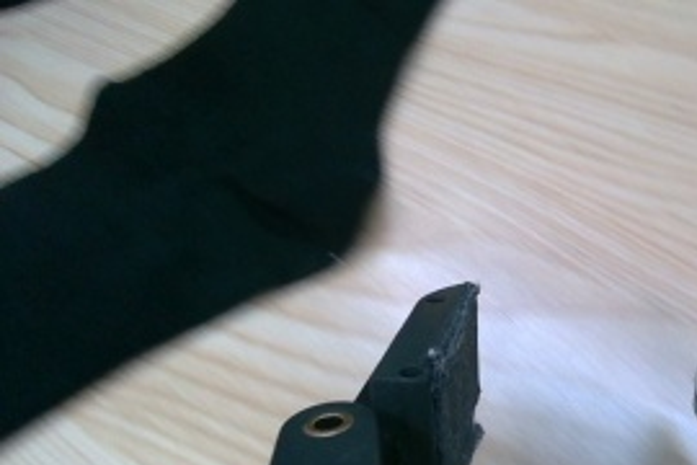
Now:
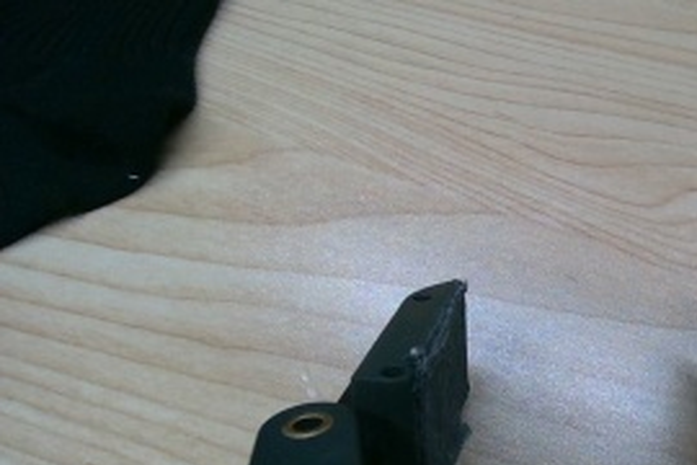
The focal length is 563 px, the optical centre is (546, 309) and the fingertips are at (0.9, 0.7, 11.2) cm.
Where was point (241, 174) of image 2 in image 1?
[427, 257]
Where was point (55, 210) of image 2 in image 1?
[264, 282]
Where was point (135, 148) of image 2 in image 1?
[336, 228]
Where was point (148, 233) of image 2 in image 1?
[341, 311]
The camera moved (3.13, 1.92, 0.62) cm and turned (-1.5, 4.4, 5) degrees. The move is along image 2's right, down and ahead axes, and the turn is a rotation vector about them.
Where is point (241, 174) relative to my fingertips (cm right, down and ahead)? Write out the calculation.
In image 1: (427, 257)
Lens distortion: small
Without the rotation = (427, 257) rotated by (1.5, -4.4, -5) degrees = (376, 254)
Shift in x = 376 - 241 = 135 px
Pixels from centre = 376 - 546 = -170 px
Depth = (focal length · move right - pixels from centre · move ahead) / shift = (563 · 3.13 - (-170) · 0.62) / 135 = (1762.19 - (-105.4)) / 135 = 1867.59 / 135 = 13.8 cm
Right of the camera = (x - centre x) · depth / focal length = (241 - 546) · 13.8 / 563 = -7.5 cm
Down from the camera = (y - centre y) · depth / focal length = (174 - 309) · 13.8 / 563 = -3.3 cm
Offset = (right, down, depth) - fingertips = (-7.5, -3.3, 13.8) - (0.9, 0.7, 11.2) = (-8.4, -4.0, 2.6) cm
Between the fingers? no
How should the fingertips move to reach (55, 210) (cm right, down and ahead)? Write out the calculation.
In image 1: (264, 282)
Lens distortion: small
Without the rotation = (264, 282) rotated by (1.5, -4.4, -5) degrees = (205, 293)
Shift in x = 205 - 55 = 150 px
Pixels from centre = 205 - 546 = -341 px
Depth = (focal length · move right - pixels from centre · move ahead) / shift = (563 · 3.13 - (-341) · 0.62) / 150 = (1762.19 - (-211.42)) / 150 = 1973.61 / 150 = 13.2 cm
Right of the camera = (x - centre x) · depth / focal length = (55 - 546) · 13.2 / 563 = -11.5 cm
Down from the camera = (y - centre y) · depth / focal length = (210 - 309) · 13.2 / 563 = -2.3 cm
Offset = (right, down, depth) - fingertips = (-11.5, -2.3, 13.2) - (0.9, 0.7, 11.2) = (-12.4, -3.0, 2.0) cm
Between the fingers? no
